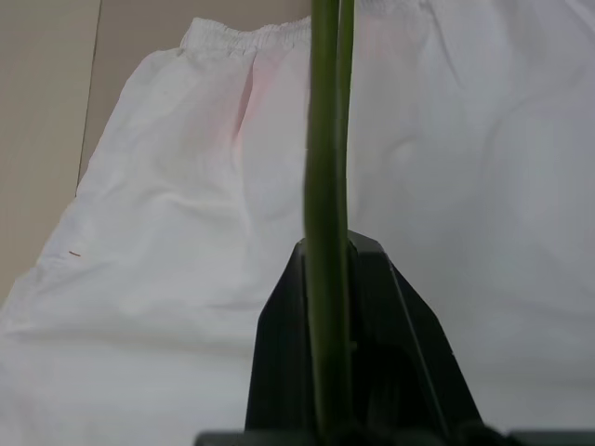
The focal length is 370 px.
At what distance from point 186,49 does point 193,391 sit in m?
0.26

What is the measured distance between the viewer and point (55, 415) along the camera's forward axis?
245 mm

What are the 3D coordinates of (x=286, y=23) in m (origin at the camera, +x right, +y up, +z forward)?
(-0.008, 0.154, 0.280)

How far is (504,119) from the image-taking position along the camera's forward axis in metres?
0.20

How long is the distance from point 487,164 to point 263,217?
13.1cm

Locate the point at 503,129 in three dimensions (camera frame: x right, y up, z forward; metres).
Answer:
(0.112, 0.051, 0.197)

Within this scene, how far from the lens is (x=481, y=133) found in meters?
0.20

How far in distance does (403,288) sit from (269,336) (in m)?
0.03

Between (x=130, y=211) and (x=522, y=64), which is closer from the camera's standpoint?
(x=522, y=64)

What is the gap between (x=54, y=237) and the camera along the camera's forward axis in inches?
11.82

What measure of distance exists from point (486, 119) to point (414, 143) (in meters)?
0.04

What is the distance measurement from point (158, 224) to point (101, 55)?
0.24 meters

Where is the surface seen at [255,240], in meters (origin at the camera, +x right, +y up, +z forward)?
(-0.026, -0.010, 0.229)

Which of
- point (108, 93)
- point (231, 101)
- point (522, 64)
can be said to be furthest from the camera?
point (108, 93)

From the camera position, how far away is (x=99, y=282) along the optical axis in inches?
10.55

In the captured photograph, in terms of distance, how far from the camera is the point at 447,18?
23.2 centimetres

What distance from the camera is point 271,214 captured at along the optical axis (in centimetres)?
23.1

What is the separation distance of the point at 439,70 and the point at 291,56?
0.11 metres

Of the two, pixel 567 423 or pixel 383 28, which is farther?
pixel 383 28

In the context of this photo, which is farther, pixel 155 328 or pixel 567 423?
pixel 155 328

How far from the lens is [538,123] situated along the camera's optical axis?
0.19 meters

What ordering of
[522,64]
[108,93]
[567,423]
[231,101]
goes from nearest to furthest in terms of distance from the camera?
[567,423] < [522,64] < [231,101] < [108,93]

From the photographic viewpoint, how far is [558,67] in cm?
19.9
